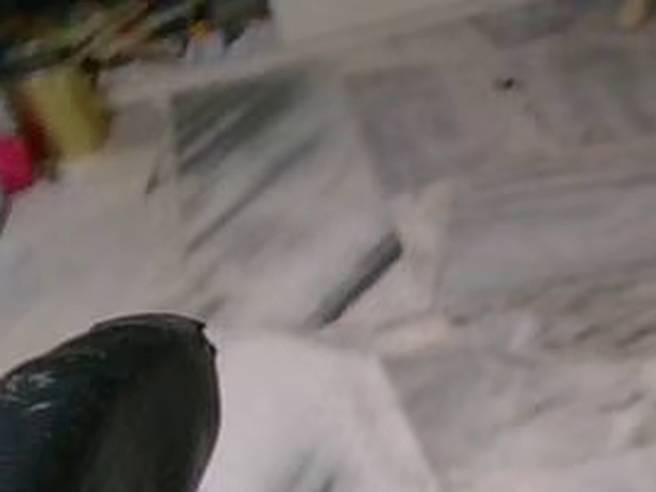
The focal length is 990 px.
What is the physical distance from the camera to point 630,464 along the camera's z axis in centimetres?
101.9

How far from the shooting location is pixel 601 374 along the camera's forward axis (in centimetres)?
113.5

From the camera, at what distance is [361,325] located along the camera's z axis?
1.29 meters

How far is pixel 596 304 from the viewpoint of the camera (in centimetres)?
123.6

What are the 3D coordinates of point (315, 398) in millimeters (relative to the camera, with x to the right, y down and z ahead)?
(-13, 185, 1197)

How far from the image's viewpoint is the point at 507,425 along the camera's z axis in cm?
110.0

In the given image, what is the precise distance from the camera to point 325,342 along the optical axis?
1278 millimetres

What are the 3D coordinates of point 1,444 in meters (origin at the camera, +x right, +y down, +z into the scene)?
(-0.022, 0.014, 0.070)

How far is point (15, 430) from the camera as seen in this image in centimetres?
7.2

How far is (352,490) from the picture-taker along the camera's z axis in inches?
42.16

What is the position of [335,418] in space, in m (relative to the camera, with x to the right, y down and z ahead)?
(0.009, 0.203, 1.163)

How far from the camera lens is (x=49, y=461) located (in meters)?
0.07
